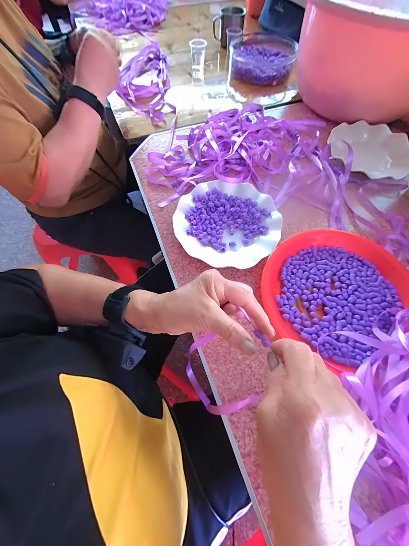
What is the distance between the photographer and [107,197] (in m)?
0.587

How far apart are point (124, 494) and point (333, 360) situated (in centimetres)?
26.8

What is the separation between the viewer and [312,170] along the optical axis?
0.444 metres

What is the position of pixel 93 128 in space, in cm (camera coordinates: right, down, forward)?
(-21.0, -27.2, 39.4)

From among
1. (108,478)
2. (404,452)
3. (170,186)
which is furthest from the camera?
(170,186)

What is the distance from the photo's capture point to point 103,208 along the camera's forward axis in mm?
594

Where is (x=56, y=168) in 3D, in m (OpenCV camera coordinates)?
(-0.268, -0.188, 0.376)

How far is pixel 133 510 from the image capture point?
17.7 centimetres

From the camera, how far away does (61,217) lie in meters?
0.568

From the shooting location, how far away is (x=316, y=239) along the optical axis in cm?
35.3

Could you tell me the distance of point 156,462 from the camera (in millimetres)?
229

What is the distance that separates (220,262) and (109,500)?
0.922 ft

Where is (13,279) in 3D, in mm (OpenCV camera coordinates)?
(-243, 8, 264)

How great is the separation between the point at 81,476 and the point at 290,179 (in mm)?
527

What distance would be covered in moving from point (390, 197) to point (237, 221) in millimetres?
345

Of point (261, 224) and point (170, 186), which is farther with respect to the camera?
point (170, 186)

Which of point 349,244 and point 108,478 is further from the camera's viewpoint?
point 349,244

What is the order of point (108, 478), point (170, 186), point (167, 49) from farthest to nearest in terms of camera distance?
point (167, 49) > point (170, 186) > point (108, 478)

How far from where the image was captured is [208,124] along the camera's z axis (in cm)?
49.2

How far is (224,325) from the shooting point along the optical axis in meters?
0.214

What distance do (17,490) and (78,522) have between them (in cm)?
5.1

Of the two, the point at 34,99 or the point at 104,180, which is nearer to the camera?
the point at 34,99

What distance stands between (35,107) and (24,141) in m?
0.095
